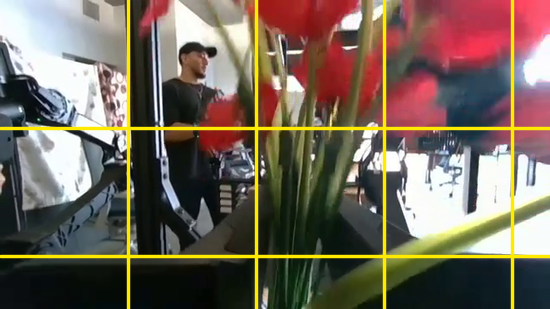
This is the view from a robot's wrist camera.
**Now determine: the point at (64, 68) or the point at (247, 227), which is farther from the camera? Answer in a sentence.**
I think the point at (64, 68).

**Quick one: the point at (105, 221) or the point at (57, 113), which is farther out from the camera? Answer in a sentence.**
It would be the point at (105, 221).

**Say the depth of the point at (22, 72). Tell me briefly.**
Close to 6.5 ft.

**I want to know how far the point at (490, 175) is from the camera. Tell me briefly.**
About 10.8 ft.

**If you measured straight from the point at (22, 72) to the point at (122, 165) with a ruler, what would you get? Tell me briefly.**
Straight line: 6.6 ft.

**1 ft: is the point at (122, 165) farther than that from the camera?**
Yep.

